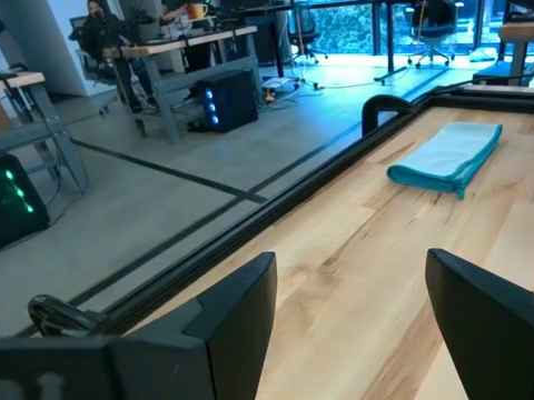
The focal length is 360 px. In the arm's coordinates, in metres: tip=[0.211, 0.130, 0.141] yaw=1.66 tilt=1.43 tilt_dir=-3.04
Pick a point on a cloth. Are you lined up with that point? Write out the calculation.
Cloth: pixel (439, 168)
Spot straight below the gripper: below the image
Error right in the image ≈ 0.142 m
Error up in the image ≈ 0.348 m
Image right, in the arm's axes = (cos(yaw), sin(yaw)) = (cos(1.66), sin(1.66)) = (-0.089, 0.996)
Image up, in the arm's axes = (-sin(yaw), cos(yaw)) = (-0.996, -0.089)
Move = error right · image right + error up · image up = 0.142 · (-0.089, 0.996) + 0.348 · (-0.996, -0.089) = (-0.359, 0.110) m
Target = tip + move = (0.211, 0.130) + (-0.359, 0.110) = (-0.148, 0.240) m
Length of the move = √((-0.359)² + 0.110²) = 0.375 m
Lined up (within 0.02 m)? 0.375 ≥ 0.02, so no
